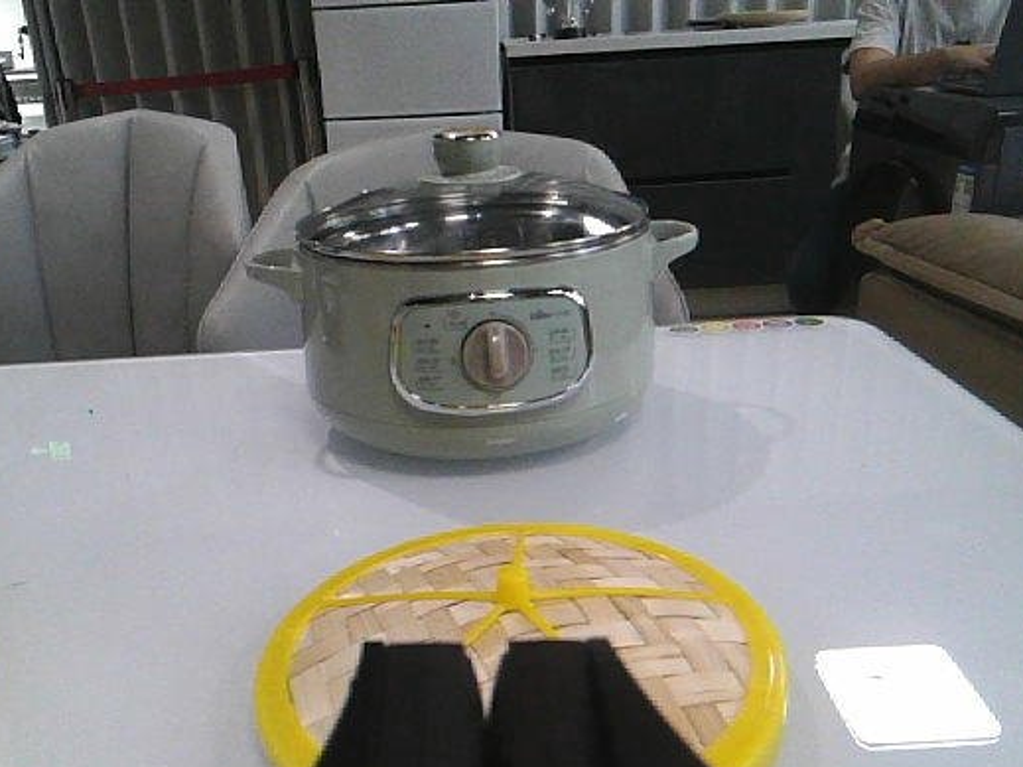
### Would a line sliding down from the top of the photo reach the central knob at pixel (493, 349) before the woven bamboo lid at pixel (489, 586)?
yes

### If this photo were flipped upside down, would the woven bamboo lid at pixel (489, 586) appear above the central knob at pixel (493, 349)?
yes

